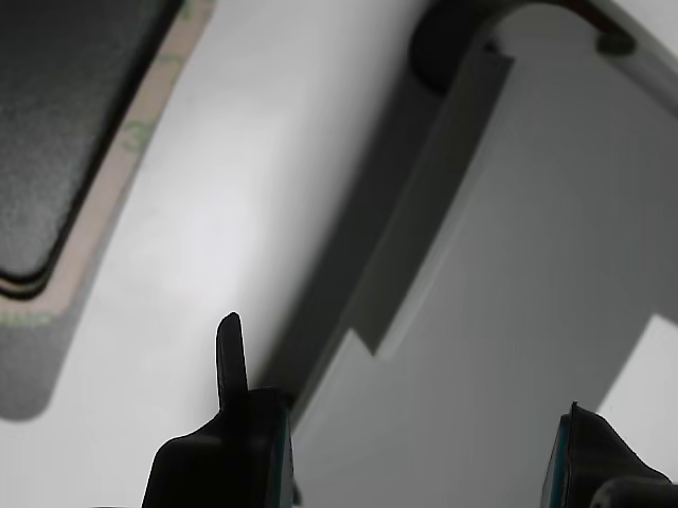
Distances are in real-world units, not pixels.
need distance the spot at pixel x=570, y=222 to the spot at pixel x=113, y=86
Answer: 175 mm.
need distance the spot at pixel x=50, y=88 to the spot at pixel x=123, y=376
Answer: 120 mm.
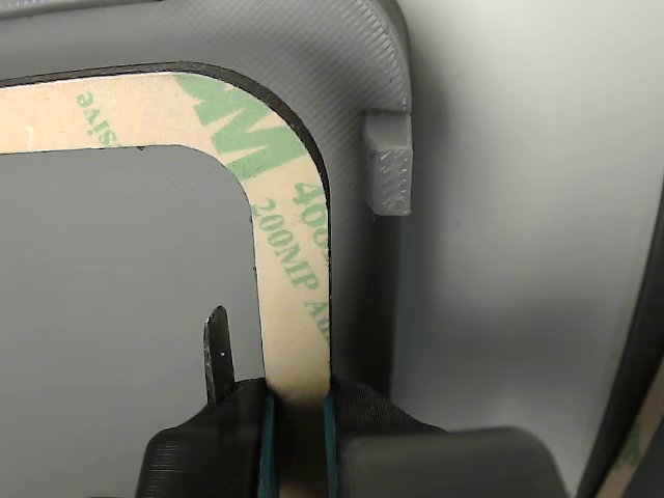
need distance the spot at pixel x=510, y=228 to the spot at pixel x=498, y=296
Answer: 23 mm.
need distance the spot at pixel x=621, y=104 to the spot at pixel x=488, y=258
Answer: 62 mm.
